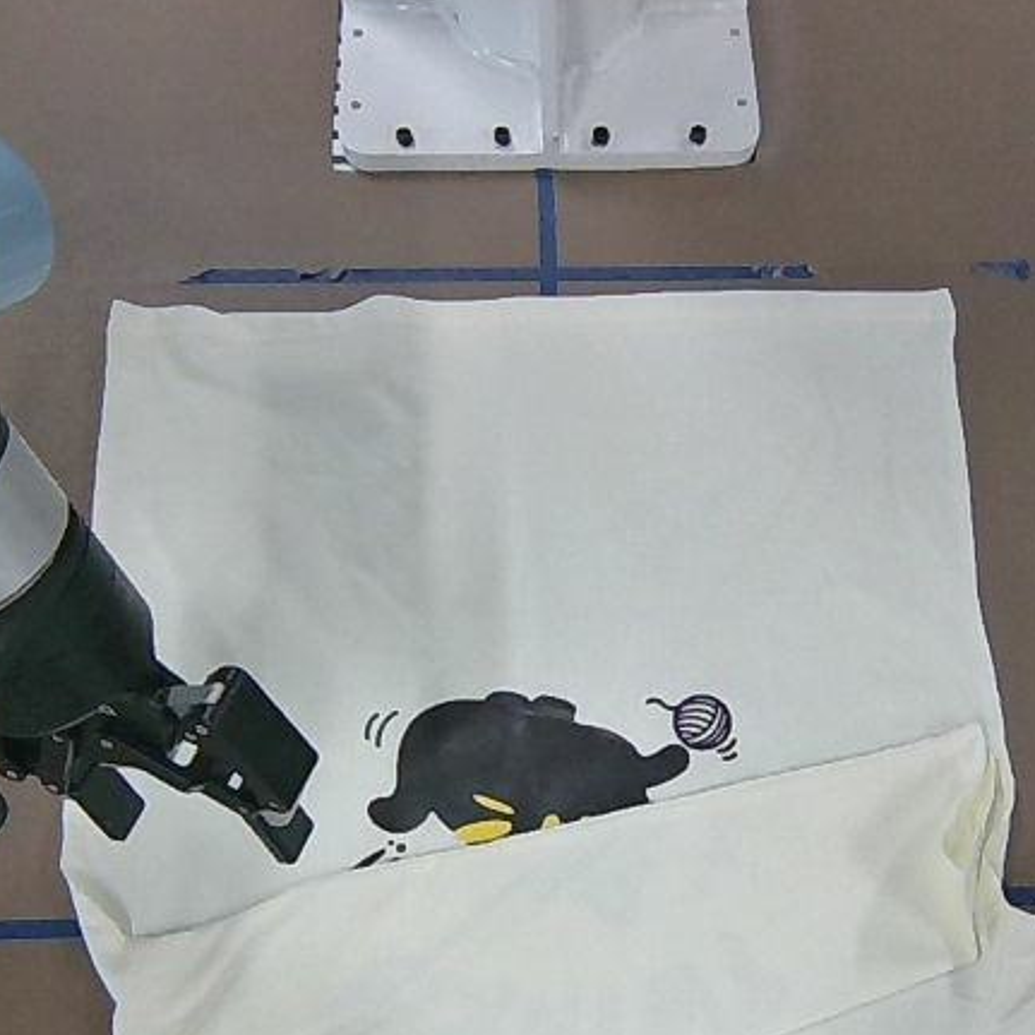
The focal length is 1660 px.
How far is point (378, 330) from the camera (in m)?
0.961
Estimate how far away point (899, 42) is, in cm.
109.4
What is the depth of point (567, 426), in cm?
95.8
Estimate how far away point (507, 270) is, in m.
1.005
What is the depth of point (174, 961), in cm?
80.4
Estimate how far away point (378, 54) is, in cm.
105.6
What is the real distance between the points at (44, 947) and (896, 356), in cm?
57.1
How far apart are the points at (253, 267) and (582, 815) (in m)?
0.405
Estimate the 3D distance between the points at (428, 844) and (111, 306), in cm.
38.8
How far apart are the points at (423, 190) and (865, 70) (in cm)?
30.1
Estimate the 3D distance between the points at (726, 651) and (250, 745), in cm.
33.2
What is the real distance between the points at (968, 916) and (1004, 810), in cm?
6.6
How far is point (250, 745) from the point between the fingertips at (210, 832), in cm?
10.7
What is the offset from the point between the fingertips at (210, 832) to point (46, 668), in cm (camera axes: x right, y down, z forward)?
-2.2, -6.8, -12.9
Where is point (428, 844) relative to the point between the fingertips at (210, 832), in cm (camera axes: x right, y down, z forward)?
7.6, 1.7, 12.7
